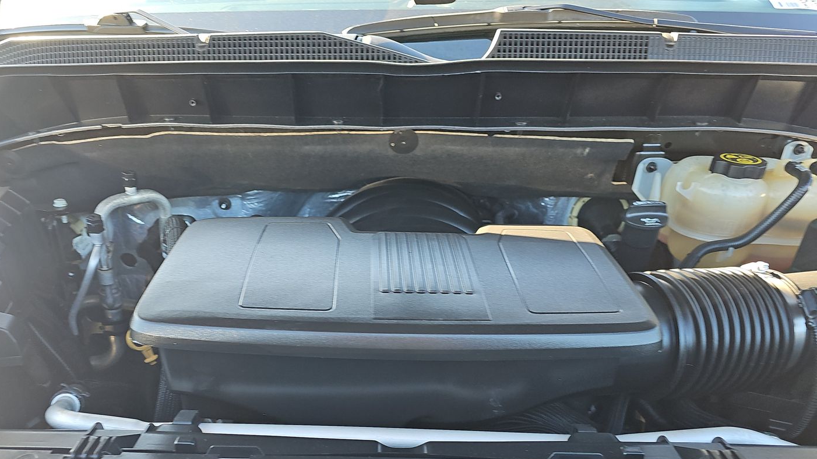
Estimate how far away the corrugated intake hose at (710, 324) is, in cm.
70.0
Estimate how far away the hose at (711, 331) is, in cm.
70.0
